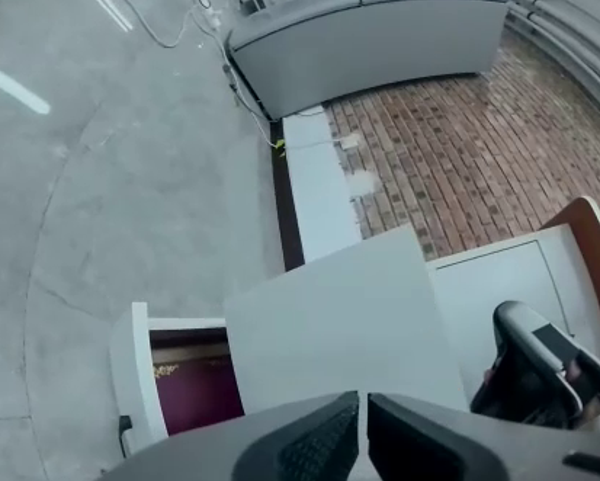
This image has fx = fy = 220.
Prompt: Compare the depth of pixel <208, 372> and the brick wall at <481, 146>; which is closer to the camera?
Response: Pixel <208, 372>.

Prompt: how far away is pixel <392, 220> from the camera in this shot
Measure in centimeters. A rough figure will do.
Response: 91 centimeters.

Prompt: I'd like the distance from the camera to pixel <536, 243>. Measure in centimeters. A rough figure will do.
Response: 21 centimeters.

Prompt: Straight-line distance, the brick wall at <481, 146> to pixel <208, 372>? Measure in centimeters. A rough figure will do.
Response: 137 centimeters.

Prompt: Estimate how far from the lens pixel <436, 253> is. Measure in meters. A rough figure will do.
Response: 0.78 meters.

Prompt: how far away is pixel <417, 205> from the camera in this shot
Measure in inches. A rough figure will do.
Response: 35 inches.

